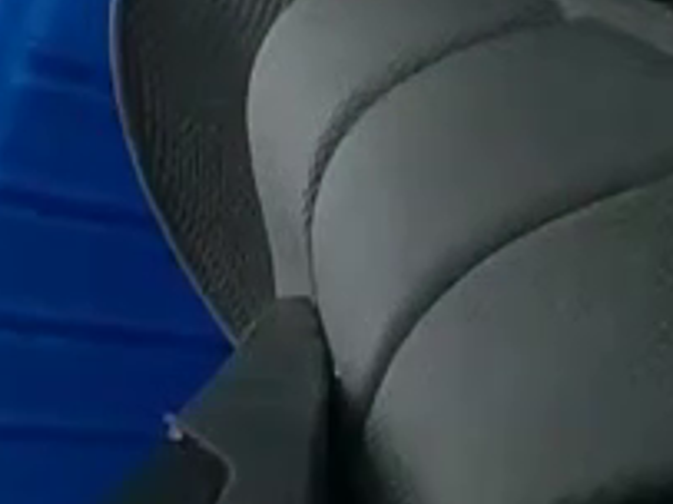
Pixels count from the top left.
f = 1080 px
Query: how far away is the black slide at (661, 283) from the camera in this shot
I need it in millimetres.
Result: About 79 millimetres from the camera.
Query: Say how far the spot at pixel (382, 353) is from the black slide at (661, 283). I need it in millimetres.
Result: approx 22 millimetres
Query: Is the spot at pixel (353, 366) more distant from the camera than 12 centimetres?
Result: no
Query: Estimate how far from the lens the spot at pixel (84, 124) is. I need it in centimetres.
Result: I'd estimate 24.0 centimetres.
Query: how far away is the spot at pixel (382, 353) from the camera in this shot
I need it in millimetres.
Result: It's 86 millimetres away.
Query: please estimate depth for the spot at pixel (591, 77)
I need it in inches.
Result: The depth is 3.9 inches.
